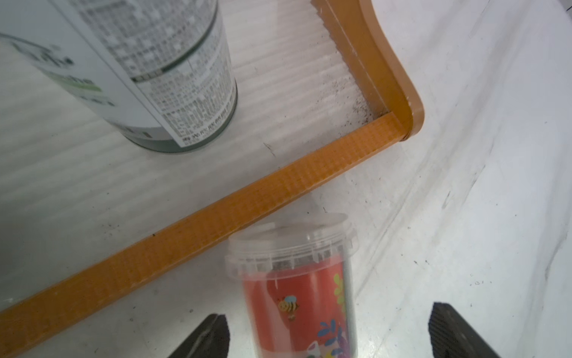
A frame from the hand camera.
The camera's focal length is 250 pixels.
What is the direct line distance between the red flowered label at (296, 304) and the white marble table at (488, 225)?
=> 17.3 centimeters
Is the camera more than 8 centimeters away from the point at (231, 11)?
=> yes
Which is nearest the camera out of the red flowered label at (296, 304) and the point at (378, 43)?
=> the red flowered label at (296, 304)
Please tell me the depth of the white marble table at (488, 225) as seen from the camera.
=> 18.7 centimeters
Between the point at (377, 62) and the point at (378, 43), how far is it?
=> 1.1 centimeters
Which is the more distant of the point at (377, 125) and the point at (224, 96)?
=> the point at (377, 125)
